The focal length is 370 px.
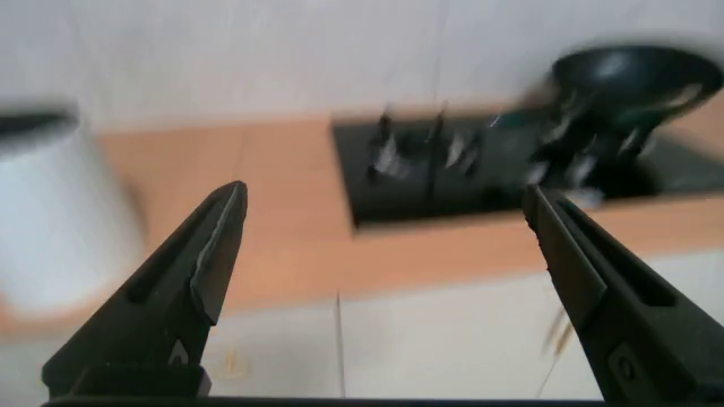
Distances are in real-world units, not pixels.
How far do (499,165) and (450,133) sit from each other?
0.115 metres

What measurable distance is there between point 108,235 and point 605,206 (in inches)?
26.99

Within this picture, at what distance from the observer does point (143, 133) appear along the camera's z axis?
0.688 m

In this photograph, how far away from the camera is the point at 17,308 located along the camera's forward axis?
426 mm

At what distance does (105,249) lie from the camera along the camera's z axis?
1.464ft

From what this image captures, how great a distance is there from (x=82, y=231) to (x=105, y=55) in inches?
22.30

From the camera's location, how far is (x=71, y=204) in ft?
1.351

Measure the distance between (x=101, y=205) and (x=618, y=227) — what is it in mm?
682

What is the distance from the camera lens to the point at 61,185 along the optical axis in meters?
0.401

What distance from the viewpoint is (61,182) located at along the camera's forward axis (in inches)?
15.76

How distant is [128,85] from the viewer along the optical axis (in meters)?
0.846

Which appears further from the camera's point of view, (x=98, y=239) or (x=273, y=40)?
(x=273, y=40)

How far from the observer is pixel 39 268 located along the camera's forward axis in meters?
0.416

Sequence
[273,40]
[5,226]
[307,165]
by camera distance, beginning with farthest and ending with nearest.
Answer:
[273,40]
[307,165]
[5,226]

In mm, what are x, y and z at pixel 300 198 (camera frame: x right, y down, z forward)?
(-87, -4, 532)

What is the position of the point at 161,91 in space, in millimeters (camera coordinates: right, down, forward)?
(-468, -259, 856)

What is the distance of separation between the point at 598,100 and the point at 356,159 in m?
0.393

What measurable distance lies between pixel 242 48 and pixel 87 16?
30.8 cm

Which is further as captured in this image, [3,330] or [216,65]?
[216,65]

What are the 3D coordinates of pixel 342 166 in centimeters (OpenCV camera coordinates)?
(-2.9, -5.6, 59.2)

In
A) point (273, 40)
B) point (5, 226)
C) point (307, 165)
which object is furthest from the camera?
point (273, 40)

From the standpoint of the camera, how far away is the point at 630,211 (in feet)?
1.715

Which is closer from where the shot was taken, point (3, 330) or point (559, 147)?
point (3, 330)
